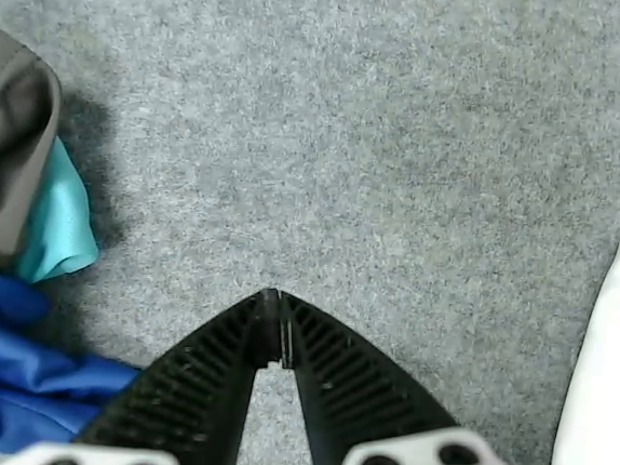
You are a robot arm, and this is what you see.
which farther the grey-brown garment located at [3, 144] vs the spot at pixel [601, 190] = spot at pixel [601, 190]
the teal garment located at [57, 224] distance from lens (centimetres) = 19
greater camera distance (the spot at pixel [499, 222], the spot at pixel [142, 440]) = spot at pixel [499, 222]
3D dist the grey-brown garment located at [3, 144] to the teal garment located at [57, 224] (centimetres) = 3
